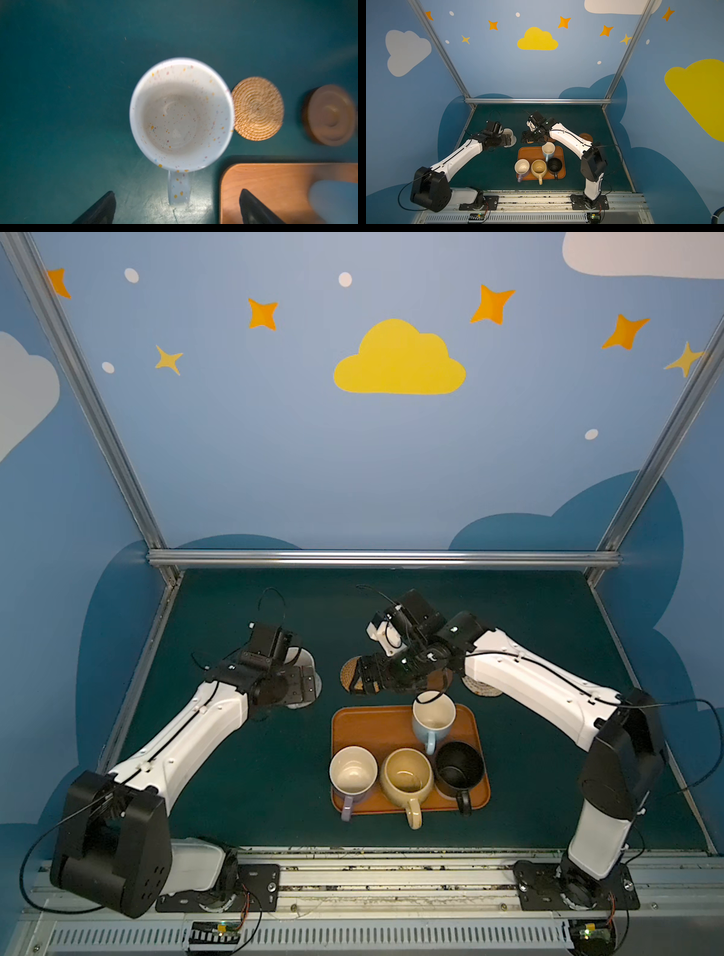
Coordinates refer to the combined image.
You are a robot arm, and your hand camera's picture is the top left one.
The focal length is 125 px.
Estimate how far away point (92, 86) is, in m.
0.19
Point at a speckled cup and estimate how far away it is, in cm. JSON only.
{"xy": [182, 114], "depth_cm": 19.5}
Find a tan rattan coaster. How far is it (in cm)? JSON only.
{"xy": [257, 108], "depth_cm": 21.8}
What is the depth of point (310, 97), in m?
0.23
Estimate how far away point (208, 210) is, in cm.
20.1
